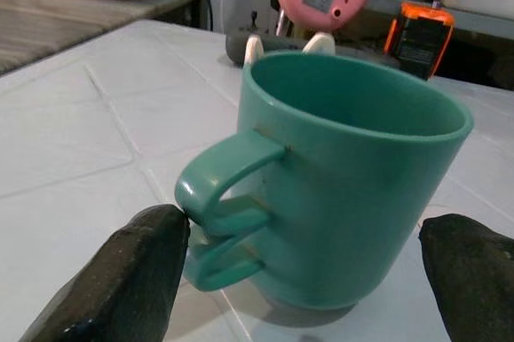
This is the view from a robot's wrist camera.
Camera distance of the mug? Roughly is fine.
10 cm
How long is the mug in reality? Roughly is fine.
11 cm
